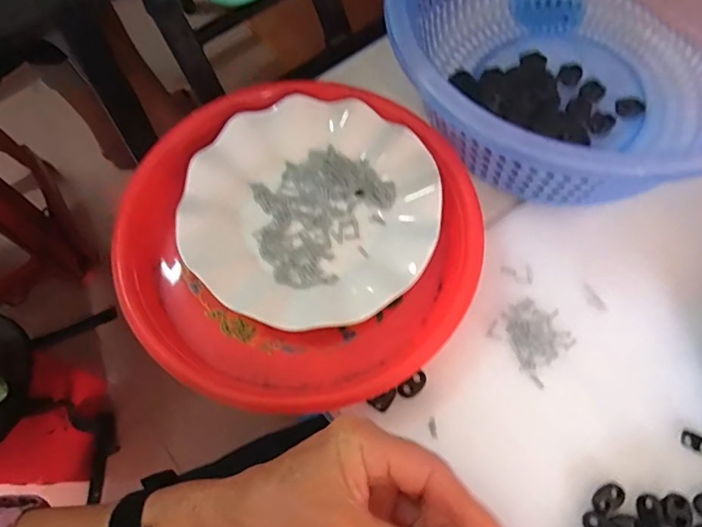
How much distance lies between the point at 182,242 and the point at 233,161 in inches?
3.06

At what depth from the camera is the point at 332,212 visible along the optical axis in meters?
0.394

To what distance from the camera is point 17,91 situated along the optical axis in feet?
4.053

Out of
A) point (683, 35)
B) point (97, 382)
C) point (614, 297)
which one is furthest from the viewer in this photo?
point (97, 382)

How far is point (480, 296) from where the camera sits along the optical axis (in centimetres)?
37.4

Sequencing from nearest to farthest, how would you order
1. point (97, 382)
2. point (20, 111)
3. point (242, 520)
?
point (242, 520)
point (97, 382)
point (20, 111)

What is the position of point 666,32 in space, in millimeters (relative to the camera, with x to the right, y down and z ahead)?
(259, -189, 463)

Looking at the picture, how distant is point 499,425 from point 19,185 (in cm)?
121.8

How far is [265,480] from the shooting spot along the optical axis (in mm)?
246

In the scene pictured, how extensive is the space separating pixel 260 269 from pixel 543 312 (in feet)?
0.668

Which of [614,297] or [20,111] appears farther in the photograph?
[20,111]

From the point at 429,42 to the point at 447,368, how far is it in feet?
0.906

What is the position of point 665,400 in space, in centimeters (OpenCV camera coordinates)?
(20.7, 9.2, 35.2)

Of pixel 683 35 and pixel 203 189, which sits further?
pixel 683 35

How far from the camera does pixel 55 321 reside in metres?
1.006

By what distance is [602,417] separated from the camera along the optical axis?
0.345 m

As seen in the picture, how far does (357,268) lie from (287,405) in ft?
0.365

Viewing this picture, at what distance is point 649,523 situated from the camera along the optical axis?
1.044 feet

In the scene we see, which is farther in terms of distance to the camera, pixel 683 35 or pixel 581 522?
pixel 683 35

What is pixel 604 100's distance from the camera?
0.440 m

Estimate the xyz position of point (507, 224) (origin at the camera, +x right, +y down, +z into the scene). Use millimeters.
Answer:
(116, -27, 399)

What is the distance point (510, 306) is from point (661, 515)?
0.154 meters

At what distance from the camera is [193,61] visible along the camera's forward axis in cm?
56.3
